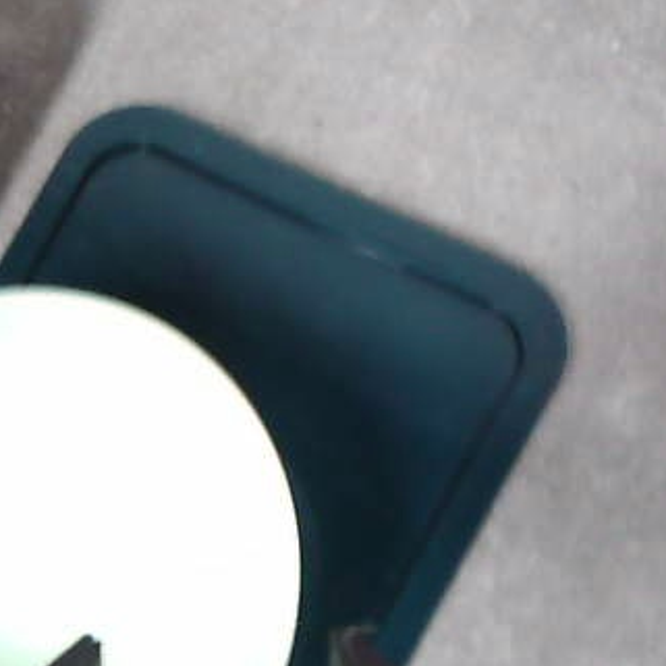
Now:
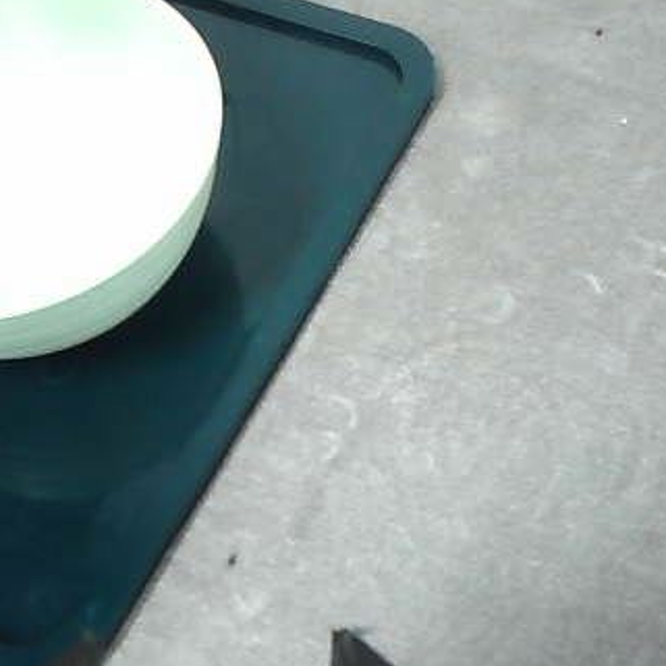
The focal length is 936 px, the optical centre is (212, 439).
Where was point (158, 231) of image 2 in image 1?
out of view
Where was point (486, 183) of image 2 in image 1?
[621, 511]
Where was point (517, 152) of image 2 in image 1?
[664, 466]
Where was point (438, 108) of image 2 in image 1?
[566, 386]
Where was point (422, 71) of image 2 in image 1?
[549, 343]
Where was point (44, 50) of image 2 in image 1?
[68, 369]
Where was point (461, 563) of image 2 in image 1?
out of view
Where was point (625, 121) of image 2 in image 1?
out of view
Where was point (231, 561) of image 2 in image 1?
out of view
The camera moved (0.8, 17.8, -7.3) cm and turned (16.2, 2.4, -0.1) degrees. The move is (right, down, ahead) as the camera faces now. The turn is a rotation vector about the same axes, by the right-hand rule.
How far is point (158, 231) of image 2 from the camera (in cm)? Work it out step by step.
Match in image 1: out of view, so can't triangulate
Depth: about 24.7 cm
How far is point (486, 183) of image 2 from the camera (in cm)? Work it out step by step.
Match in image 1: (621, 511)
Lens distortion: small
Corrected for the turn = (621, 511) rotated by (-16.2, -2.4, 0.1) degrees = (599, 788)
Shift in y = 788 - 183 = 605 px
Pixels from centre = 788 - 439 = 349 px
Depth = (focal length * move down - pixels from centre * move ahead) / shift = (936 * 17.8 - 349 * (-7.3)) / 605 = (16660.8 - (-2547.7)) / 605 = 19208.5 / 605 = 31.7 cm
